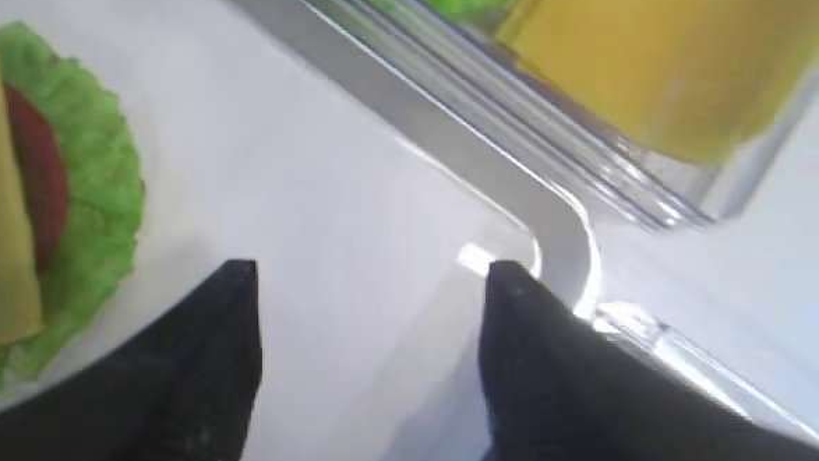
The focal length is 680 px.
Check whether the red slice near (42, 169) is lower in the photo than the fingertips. no
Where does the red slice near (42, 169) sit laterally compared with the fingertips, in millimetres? left 98
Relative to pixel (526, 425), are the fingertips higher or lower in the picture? higher
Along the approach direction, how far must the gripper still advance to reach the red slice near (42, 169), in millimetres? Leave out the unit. 86
